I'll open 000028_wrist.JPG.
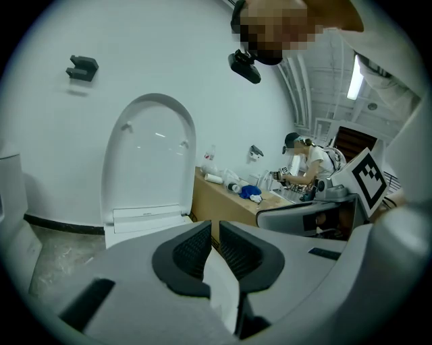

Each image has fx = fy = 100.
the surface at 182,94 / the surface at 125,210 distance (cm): 73.6
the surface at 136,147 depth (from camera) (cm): 32.5
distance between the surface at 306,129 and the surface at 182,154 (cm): 392.5
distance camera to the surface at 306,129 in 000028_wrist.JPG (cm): 251.5
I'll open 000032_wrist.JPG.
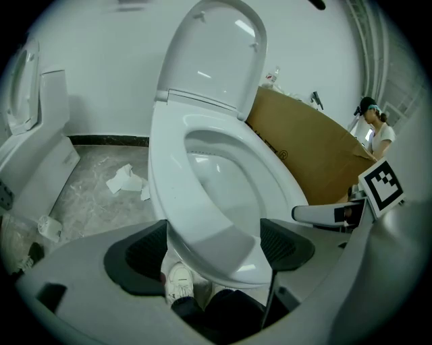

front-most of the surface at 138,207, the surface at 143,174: surface at 138,207
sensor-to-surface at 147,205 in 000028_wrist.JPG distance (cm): 38.5
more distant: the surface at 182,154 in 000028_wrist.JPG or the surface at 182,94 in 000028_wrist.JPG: surface at 182,94 in 000028_wrist.JPG
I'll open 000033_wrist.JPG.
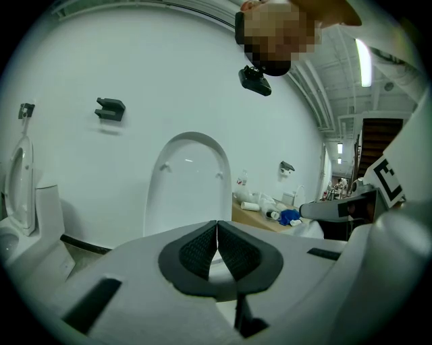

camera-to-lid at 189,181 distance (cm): 42.8
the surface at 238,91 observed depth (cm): 78.8
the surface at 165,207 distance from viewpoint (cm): 36.7
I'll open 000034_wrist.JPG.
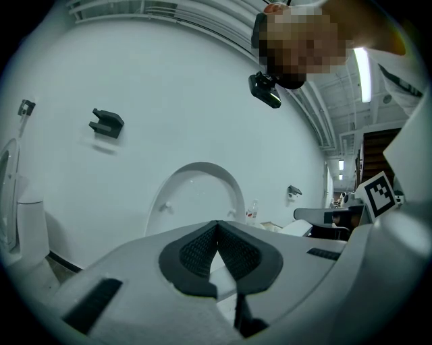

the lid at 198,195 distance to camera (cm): 34.6
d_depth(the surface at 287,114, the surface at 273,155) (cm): 27.3
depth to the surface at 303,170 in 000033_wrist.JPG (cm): 156.6
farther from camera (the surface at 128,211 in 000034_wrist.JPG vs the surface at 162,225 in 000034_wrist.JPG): surface at 128,211 in 000034_wrist.JPG
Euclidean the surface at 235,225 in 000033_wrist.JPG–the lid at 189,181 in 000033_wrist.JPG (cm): 36.1
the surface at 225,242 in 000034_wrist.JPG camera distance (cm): 8.0
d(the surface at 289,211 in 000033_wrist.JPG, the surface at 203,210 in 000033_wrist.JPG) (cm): 43.7
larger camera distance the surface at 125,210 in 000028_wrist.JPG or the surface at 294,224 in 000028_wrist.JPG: surface at 125,210 in 000028_wrist.JPG
